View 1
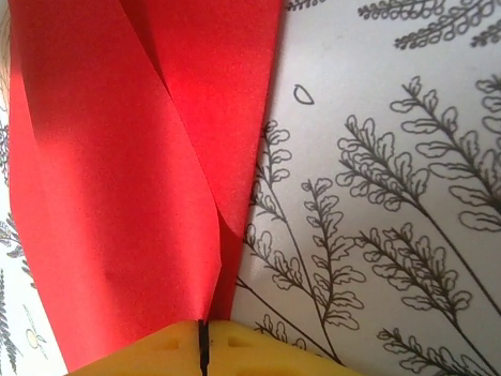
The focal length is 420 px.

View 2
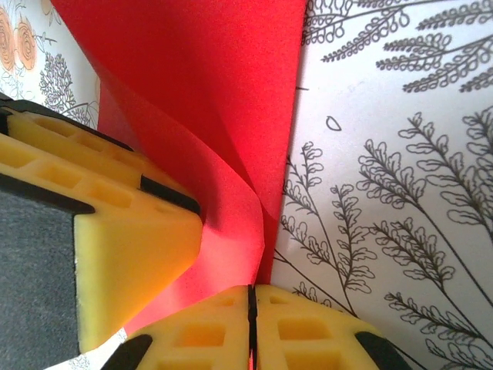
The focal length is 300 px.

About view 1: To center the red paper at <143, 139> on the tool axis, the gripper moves 1 cm left and 4 cm up.
